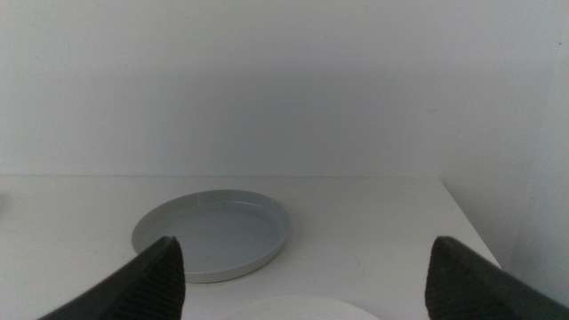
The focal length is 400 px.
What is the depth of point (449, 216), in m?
0.544
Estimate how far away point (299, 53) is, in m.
0.591
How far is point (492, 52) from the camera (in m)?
0.580
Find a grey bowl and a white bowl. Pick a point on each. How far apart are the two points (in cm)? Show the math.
Grey bowl: at (212, 235), depth ≈ 50.6 cm
White bowl: at (302, 308), depth ≈ 37.0 cm
Offset across the image ≈ 11.4 cm
Depth offset = 50.6 - 37.0 = 13.6 cm
Total distance = sqrt(offset across the image^2 + depth offset^2) = sqrt(11.4^2 + 13.6^2) = 17.7 cm
